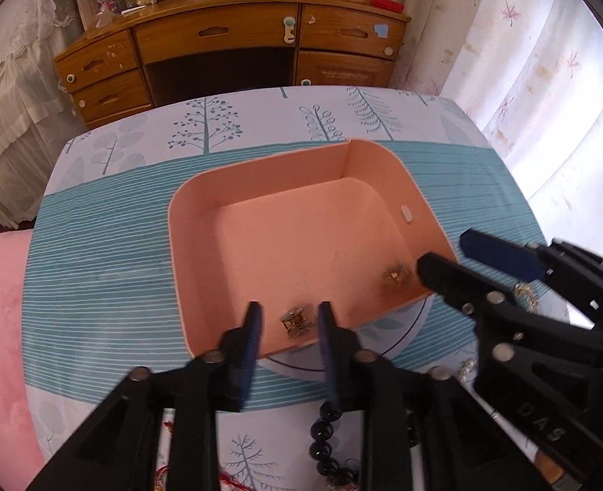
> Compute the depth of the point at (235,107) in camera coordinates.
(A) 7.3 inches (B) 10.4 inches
B
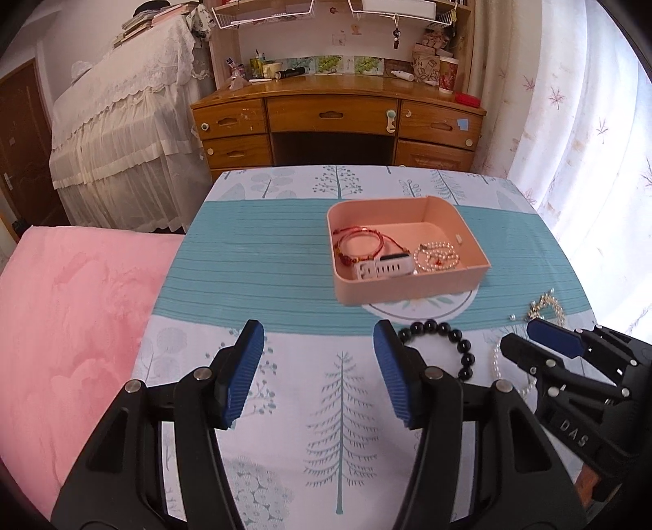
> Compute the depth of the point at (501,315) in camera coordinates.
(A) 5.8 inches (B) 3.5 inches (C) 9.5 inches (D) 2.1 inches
C
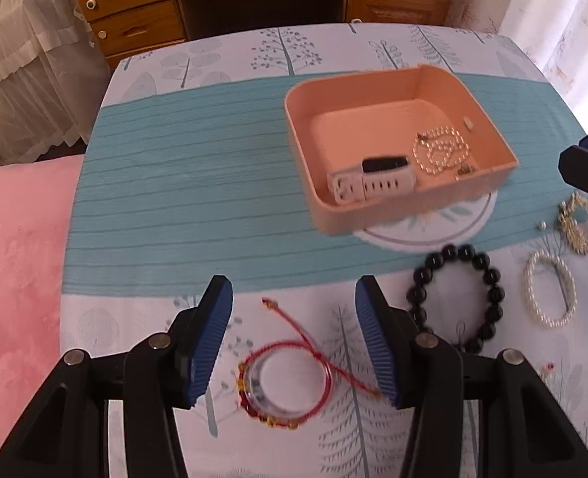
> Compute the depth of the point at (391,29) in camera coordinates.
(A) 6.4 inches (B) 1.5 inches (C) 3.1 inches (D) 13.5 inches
D
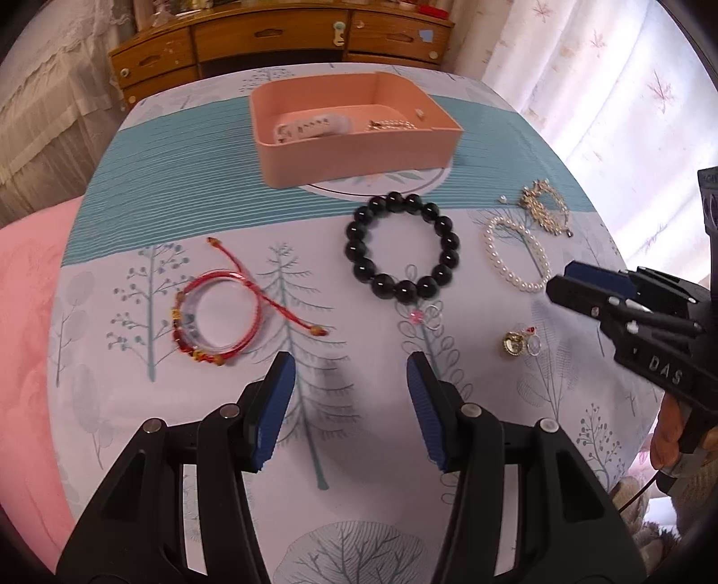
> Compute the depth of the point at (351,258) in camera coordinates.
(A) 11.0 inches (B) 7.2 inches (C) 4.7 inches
B
